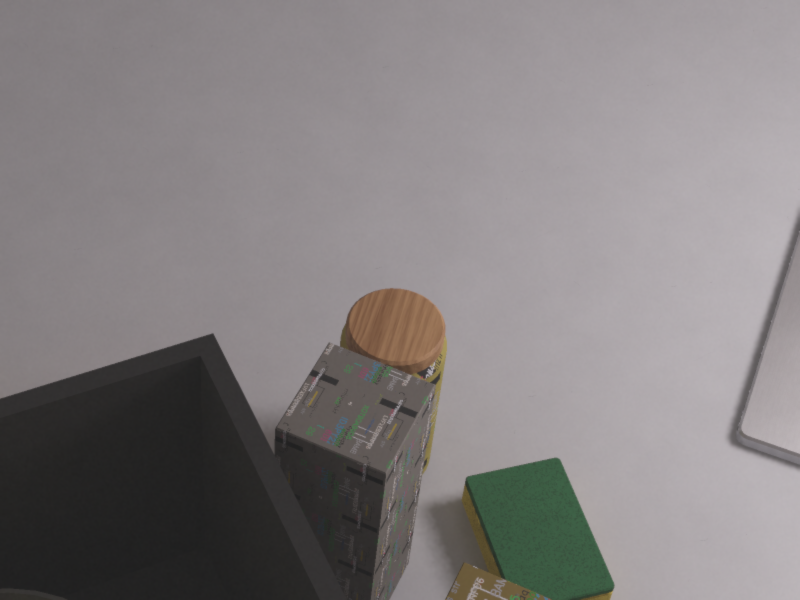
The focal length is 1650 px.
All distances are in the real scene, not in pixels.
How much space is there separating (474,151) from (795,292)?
300 mm

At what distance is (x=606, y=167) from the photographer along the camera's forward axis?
1.44 meters

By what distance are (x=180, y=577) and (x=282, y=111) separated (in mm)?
476

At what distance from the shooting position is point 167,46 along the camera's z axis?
4.908 ft

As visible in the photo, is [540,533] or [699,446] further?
[699,446]

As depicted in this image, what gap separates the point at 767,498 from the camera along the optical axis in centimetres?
122.7

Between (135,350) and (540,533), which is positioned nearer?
(540,533)

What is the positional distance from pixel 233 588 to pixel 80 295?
309mm

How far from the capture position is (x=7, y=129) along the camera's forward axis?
1.41 m

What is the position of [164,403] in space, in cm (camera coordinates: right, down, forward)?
(-14.4, 6.3, 101.5)

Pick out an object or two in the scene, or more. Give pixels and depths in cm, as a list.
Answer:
- box (358, 465): 96.8 cm

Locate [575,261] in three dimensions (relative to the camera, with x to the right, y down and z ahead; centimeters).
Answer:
(14.5, -3.2, 136.5)

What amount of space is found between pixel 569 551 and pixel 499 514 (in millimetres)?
55

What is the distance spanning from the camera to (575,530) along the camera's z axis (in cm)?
116.1

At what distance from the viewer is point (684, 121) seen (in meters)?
1.48

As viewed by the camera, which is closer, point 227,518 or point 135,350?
point 227,518

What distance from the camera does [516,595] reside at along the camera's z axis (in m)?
1.08

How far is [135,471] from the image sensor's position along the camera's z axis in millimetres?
1055
